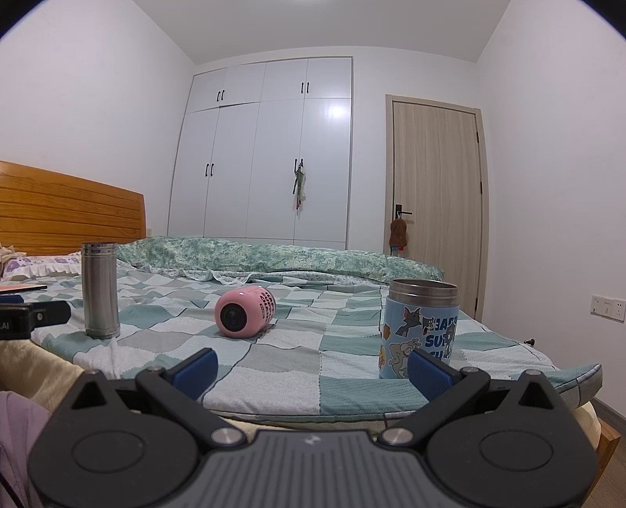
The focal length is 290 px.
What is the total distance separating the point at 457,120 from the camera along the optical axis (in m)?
2.155

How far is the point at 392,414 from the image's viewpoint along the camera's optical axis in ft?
0.672

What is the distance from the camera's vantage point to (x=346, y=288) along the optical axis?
1080 mm

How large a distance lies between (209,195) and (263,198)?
0.543 meters

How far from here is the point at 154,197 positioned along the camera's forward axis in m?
2.324

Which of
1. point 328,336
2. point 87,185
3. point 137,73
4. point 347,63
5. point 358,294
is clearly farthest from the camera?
point 347,63

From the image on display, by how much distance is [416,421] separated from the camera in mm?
63

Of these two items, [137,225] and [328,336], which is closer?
[328,336]

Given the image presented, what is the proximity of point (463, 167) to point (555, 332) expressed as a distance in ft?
5.271

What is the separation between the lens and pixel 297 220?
2409 millimetres

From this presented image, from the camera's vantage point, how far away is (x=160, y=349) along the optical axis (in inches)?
13.60

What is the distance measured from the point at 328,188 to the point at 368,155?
458mm

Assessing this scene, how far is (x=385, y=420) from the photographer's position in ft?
0.669

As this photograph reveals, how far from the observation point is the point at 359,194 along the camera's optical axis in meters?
2.333

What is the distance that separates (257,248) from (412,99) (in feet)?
6.871

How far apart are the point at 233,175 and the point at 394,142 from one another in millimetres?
1467

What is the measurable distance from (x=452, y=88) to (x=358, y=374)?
295.6 centimetres

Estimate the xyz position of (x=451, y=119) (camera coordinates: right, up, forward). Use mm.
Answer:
(1245, 1486, 2165)

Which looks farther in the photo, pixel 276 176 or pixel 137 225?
pixel 276 176

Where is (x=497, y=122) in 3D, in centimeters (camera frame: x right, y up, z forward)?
(158.3, 138.9, 189.5)

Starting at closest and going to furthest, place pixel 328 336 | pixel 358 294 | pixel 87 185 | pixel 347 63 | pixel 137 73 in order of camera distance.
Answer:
pixel 328 336, pixel 358 294, pixel 87 185, pixel 137 73, pixel 347 63

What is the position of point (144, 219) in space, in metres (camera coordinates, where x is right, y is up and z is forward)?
(-1.448, 0.525, 2.125)

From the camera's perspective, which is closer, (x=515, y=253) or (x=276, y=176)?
(x=515, y=253)
